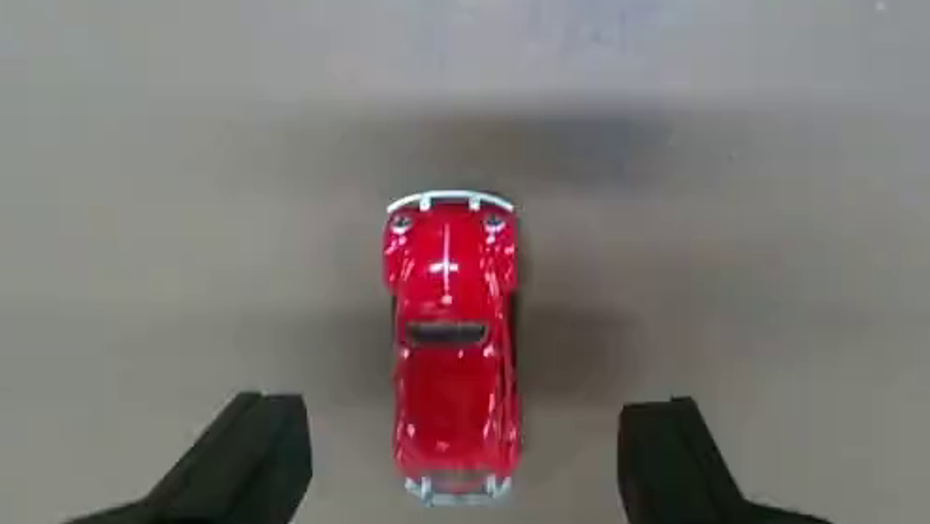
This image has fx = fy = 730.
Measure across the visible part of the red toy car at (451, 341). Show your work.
True span ~ 11.4 cm
Edges: (450, 191), (453, 502)
Span in the image = sqrt((453 - 450)**2 + (502 - 191)**2) = 311 px
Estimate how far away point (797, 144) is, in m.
0.253
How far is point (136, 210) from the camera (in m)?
0.264
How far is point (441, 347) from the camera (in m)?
0.237
